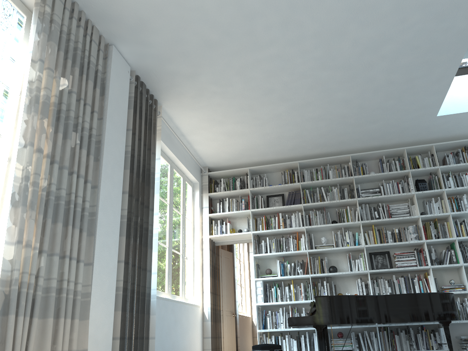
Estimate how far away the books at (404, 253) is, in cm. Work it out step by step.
Opposite edges: (393, 254), (414, 253)
Physical size ≈ 31.0 cm
Apparent size = √((414 - 393)² + (254 - 253)²) = 21 px
Focal length ≈ 410 px
Distance from the camera = focal length × physical size / apparent size = 410 × 31.0 / 21 = 605.2 cm
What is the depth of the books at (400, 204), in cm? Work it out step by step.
Opposite edges: (389, 206), (408, 204)
Physical size ≈ 29.4 cm
Apparent size = √((408 - 389)² + (206 - 204)²) = 19 px
Distance from the camera = focal length × physical size / apparent size = 410 × 29.4 / 19 = 634.4 cm
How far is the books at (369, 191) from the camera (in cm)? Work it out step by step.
Opposite edges: (360, 192), (380, 190)
Physical size ≈ 30.9 cm
Apparent size = √((380 - 360)² + (192 - 190)²) = 20 px
Distance from the camera = focal length × physical size / apparent size = 410 × 30.9 / 20 = 633.5 cm
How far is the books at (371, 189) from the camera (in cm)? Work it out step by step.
Opposite edges: (360, 189), (379, 189)
Physical size ≈ 31.1 cm
Apparent size = 379 - 360 = 19 px
Distance from the camera = focal length × physical size / apparent size = 410 × 31.1 / 19 = 671.1 cm
